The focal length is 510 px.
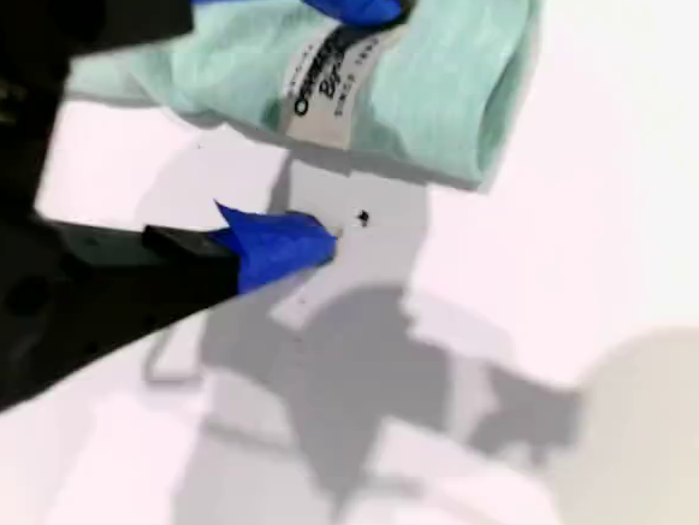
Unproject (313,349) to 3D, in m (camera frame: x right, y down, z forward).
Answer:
(-0.007, 0.020, 0.107)

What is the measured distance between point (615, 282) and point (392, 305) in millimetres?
38

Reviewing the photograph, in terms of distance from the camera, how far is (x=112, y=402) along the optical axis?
0.139m

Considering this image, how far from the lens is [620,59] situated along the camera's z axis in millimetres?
80

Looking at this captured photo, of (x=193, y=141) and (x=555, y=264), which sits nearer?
(x=555, y=264)

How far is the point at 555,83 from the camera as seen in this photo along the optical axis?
0.277ft

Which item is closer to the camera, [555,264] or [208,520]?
[555,264]

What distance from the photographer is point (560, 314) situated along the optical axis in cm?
8.1

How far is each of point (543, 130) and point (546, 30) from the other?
0.72 inches

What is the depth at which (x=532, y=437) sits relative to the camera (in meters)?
0.082

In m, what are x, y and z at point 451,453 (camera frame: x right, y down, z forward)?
(0.018, 0.036, 0.089)

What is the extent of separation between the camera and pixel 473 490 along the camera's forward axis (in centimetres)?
8.7

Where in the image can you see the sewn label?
(325, 89)

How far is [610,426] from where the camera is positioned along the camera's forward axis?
0.251ft

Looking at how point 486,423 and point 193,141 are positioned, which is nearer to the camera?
point 486,423

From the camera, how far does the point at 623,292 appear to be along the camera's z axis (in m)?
0.077

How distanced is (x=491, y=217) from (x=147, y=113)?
0.327 feet
